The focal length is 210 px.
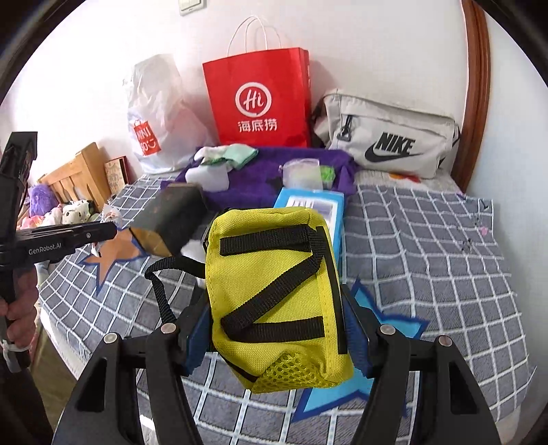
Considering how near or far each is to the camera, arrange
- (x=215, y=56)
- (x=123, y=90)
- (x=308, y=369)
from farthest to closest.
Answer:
(x=215, y=56) → (x=123, y=90) → (x=308, y=369)

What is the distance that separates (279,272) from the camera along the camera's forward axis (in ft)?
0.350

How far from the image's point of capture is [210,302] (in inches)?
3.75

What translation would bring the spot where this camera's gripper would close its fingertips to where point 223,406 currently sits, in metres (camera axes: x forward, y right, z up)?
(0.020, -0.054, -0.133)

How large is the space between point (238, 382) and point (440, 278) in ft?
0.920

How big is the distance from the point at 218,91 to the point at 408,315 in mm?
556

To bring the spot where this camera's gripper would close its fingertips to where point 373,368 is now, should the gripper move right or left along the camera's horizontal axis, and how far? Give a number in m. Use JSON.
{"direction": "right", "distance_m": 0.033}

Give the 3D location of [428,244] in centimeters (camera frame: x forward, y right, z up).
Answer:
(26.7, 23.2, -1.8)

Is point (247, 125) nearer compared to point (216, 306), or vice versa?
point (216, 306)

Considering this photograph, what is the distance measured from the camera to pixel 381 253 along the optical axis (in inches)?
10.45

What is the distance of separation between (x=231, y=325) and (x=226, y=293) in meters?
0.017

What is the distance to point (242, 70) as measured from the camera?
1.170ft

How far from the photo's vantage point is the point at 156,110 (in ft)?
1.209

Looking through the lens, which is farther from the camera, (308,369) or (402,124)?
(402,124)

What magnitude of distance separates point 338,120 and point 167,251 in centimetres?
43.4

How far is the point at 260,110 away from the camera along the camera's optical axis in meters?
0.421

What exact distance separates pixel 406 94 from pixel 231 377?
27.33 inches

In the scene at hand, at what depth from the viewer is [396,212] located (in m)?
0.324

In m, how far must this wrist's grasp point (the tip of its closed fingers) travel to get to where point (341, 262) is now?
0.156

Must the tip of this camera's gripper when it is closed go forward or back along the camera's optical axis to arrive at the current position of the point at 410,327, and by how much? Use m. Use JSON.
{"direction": "forward", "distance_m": 0.053}

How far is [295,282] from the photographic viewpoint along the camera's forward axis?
10.2 cm

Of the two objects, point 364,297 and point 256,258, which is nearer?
point 256,258

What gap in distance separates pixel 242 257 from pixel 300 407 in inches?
6.20

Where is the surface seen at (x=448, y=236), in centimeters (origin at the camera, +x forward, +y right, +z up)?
(27.5, 29.1, -0.6)

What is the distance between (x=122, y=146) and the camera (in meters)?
0.676

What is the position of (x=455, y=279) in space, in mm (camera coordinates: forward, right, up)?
(215, 251, -66)

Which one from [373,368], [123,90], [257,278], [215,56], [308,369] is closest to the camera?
[373,368]
